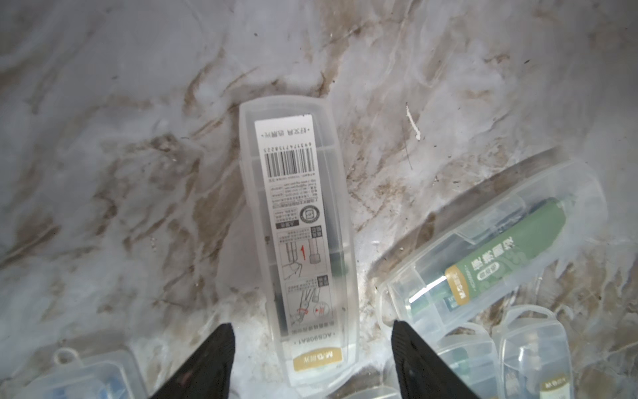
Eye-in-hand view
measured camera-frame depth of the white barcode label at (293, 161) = 10.7 cm.
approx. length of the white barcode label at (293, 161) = 2.2 cm.
